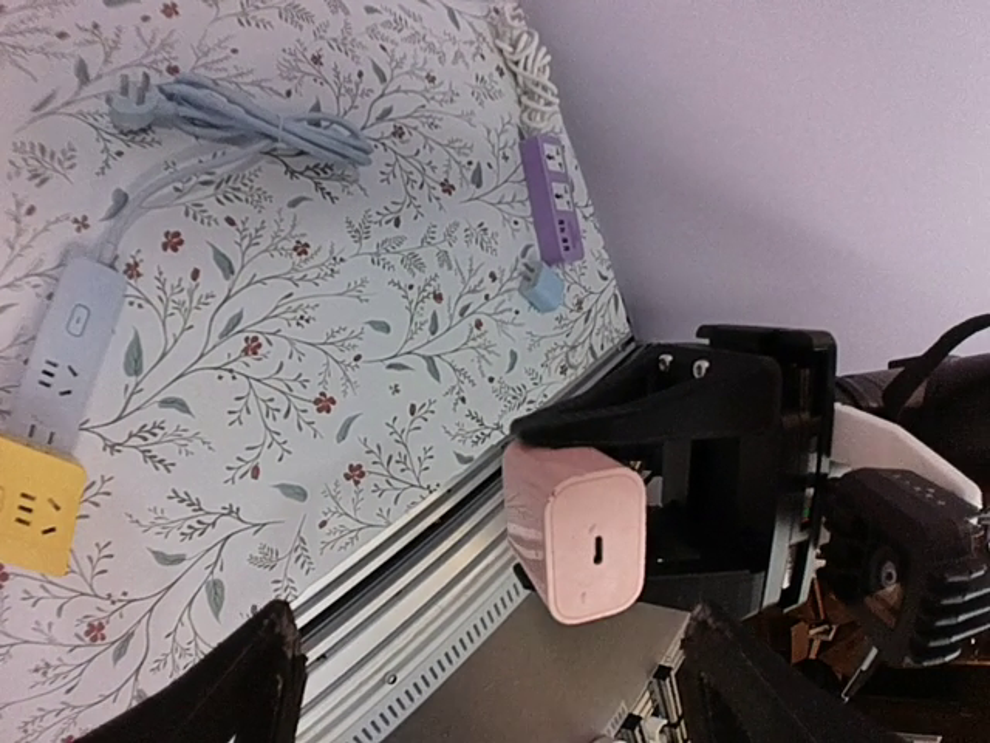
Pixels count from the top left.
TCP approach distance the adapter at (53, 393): 0.141 meters.
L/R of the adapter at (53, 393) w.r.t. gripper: Left.
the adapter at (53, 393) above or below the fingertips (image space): Above.
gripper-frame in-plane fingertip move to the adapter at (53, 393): Left by 0.253 meters, then down by 0.027 meters.
